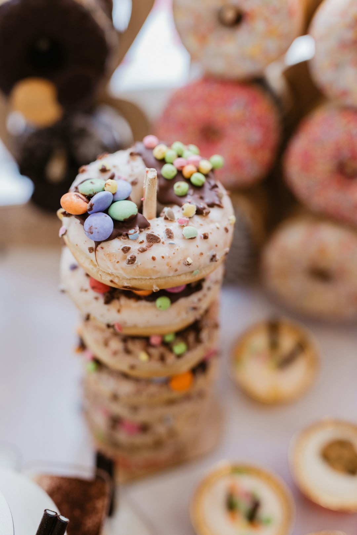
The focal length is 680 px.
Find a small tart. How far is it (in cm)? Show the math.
Position in the image: (274, 361)
Edge pixels: (231, 376), (315, 347)
Apparent span = √((315 - 231)² + (376 - 347)²) = 89 px
Physical span ≈ 6.3 cm
Distance = focal length × physical span / apparent span = 680 × 6.3 / 89 = 48.1 cm
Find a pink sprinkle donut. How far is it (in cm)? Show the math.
Position in the image: (225, 126)
Edge pixels: (172, 97), (275, 153)
Apparent span = √((275 - 172)² + (153 - 97)²) = 117 px
Physical span ≈ 7.8 cm
Distance = focal length × physical span / apparent span = 680 × 7.8 / 117 = 45.3 cm
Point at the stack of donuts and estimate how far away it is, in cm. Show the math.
Position in the image: (146, 296)
Edge pixels: (144, 470), (149, 135)
Apparent span = √((149 - 144)² + (470 - 135)²) = 335 px
Physical span ≈ 16.7 cm
Distance = focal length × physical span / apparent span = 680 × 16.7 / 335 = 33.9 cm
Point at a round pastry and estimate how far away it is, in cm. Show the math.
Position in the image: (155, 237)
Edge pixels: (62, 221), (233, 215)
Apparent span = √((233 - 62)² + (221 - 215)²) = 171 px
Physical span ≈ 8.0 cm
Distance = focal length × physical span / apparent span = 680 × 8.0 / 171 = 31.8 cm
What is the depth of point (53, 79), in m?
0.434
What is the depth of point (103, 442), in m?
0.439
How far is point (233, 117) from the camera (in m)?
0.438
